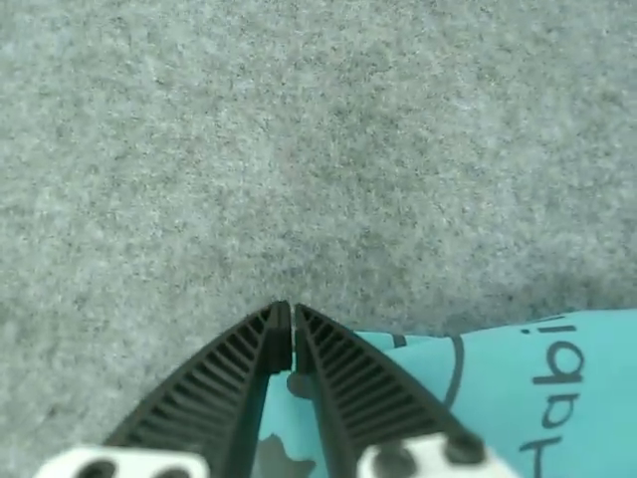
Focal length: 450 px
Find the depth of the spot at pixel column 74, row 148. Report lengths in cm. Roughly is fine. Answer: 16 centimetres
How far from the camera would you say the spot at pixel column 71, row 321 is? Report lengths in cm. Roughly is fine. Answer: 15 centimetres
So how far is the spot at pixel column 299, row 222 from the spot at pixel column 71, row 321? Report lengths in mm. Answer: 83 millimetres
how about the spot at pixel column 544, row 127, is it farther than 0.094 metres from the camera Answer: yep
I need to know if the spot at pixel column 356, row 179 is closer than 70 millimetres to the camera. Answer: nope
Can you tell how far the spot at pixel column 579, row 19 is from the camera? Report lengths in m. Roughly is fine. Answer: 0.22 metres
